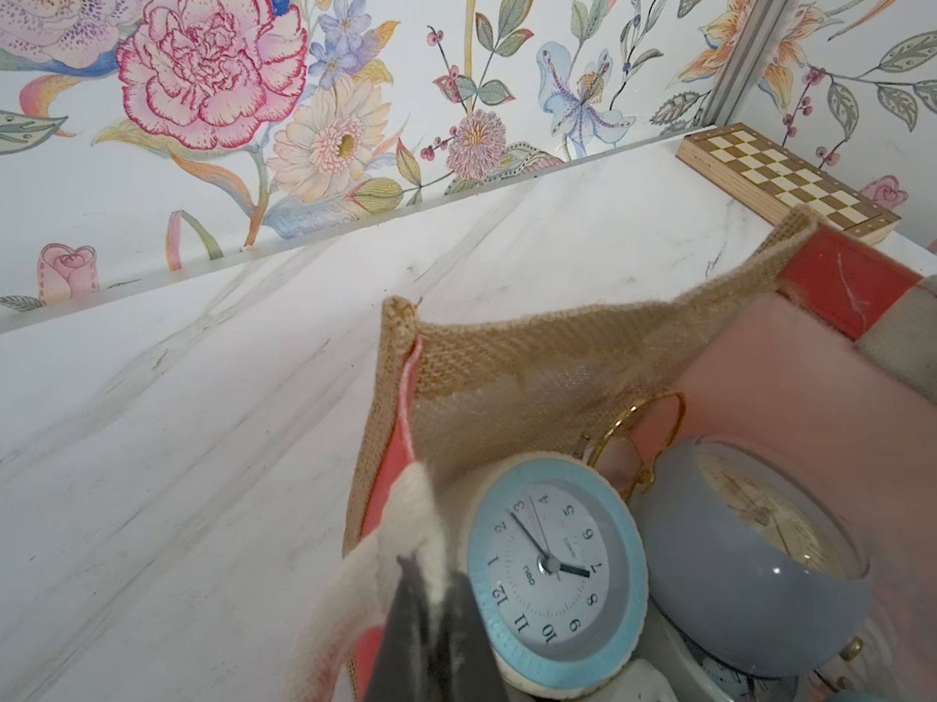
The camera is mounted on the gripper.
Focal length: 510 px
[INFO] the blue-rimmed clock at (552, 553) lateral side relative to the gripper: right
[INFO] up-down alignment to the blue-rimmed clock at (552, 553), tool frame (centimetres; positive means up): -7.8
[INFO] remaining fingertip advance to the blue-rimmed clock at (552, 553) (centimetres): 7.5
